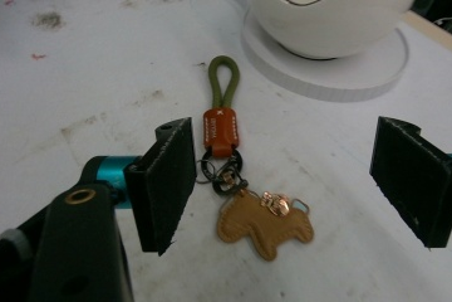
Q: I'd like to know the width of the orange tag located at 220,135. Tell me briefly.
A: About 22 mm, judging by the image.
Q: Quick one: depth of the orange tag located at 220,135? Tell me briefly.
A: About 185 mm from the camera.
Q: What is the distance between the camera and the tan leather charm located at 246,219? Tell me briefly.
A: Roughly 161 mm.
